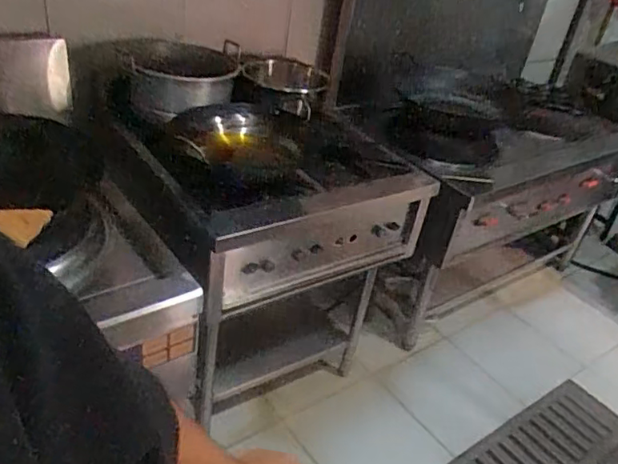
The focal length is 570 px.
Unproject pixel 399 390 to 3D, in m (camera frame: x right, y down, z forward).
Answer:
(0.338, 0.588, 2.109)

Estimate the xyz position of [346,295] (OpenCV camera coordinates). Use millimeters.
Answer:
(133, 228, 2027)

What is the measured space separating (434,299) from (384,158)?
2.350 feet

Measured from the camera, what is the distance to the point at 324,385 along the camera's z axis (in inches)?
80.96

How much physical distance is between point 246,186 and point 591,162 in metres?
1.47

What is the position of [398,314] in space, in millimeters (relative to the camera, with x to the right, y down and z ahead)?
(359, 334, 2282)

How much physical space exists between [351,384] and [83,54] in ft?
4.62

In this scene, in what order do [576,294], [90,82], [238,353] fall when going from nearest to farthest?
[90,82], [238,353], [576,294]

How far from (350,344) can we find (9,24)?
1.43 m

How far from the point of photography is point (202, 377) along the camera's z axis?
55.47 inches

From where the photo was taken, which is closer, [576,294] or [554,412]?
[554,412]

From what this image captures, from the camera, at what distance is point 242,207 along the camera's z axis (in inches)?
51.65

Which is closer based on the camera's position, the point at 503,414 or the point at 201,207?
the point at 201,207

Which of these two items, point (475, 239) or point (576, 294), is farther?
point (576, 294)

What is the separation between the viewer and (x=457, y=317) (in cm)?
262.1

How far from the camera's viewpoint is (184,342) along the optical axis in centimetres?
123.5

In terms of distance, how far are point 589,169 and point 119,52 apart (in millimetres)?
1775

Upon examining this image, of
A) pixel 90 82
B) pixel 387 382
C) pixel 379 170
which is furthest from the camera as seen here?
pixel 387 382

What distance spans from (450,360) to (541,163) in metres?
0.81

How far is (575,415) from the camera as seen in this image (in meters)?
2.06

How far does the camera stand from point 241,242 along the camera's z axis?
1.30 m

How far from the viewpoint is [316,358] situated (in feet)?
6.52

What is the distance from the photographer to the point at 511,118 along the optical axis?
7.378ft
